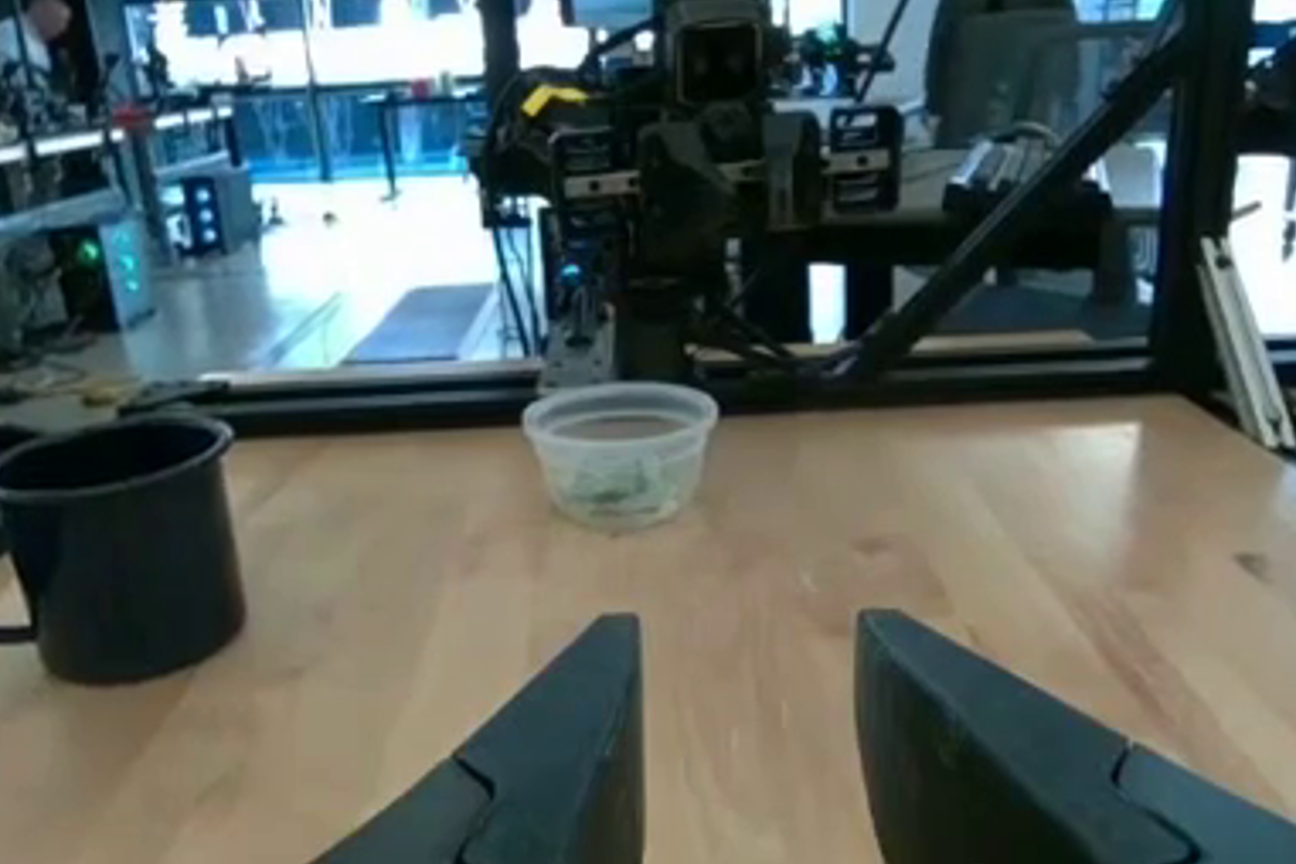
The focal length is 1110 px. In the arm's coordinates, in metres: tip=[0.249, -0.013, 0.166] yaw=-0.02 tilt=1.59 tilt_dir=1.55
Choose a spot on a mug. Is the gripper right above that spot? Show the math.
Mug: at (113, 542)
Going straight down, the gripper lands: below the picture
Error right in the picture: about -0.228 m
Error up in the picture: about 0.308 m
Picture right, in the arm's axes = (cos(yaw), sin(yaw)) = (cos(-0.02), sin(-0.02)) = (1.000, -0.020)
Picture up, in the arm's axes = (-sin(yaw), cos(yaw)) = (0.020, 1.000)
Move = error right * picture right + error up * picture up = -0.228 * (1.000, -0.020) + 0.308 * (0.020, 1.000) = (-0.222, 0.313) m
New position = tip + move = (0.249, -0.013) + (-0.222, 0.313) = (0.027, 0.300) m
Distance to move = sqrt((-0.222)^2 + 0.313^2) = 0.384 m
Lined up (within 0.02 m)? 0.384 >= 0.02, so no
